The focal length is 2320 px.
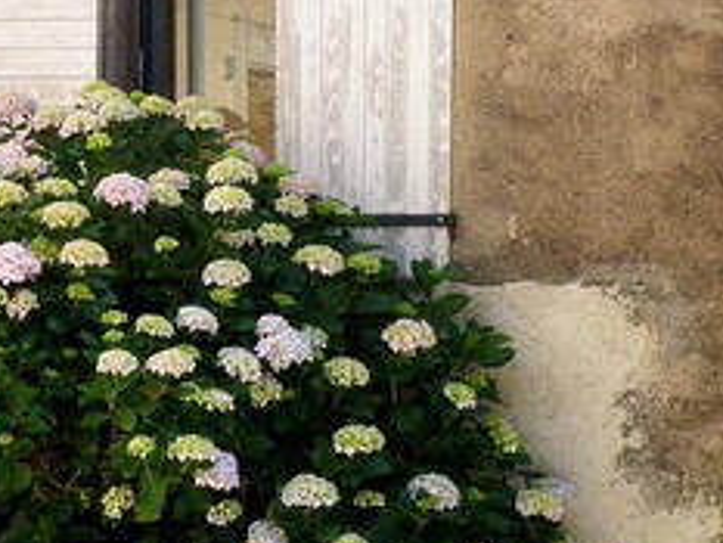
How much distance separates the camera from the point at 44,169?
6403mm

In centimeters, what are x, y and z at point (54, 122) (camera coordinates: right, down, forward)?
(-89, -43, 674)

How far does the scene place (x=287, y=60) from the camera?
23.4 feet

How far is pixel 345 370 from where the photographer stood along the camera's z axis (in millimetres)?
6204

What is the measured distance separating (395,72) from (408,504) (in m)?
1.45

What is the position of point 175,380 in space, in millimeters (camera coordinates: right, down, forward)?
(-474, 277, 5925)

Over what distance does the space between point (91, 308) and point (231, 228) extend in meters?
0.54

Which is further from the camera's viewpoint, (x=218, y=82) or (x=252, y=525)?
(x=218, y=82)

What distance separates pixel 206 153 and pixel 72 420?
1.06 meters

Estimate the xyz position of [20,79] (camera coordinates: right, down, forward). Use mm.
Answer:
(-1073, -605, 7329)

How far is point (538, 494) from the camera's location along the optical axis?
21.5ft

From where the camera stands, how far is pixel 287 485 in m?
6.00

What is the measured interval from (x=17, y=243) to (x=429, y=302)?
1277 millimetres

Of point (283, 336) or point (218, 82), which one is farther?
point (218, 82)

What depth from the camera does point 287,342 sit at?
6.06 metres

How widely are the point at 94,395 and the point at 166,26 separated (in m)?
2.00

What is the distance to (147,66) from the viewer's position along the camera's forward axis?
7515 mm

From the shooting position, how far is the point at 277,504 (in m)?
6.05

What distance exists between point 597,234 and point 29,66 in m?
1.89

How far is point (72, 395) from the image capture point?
5.96 meters
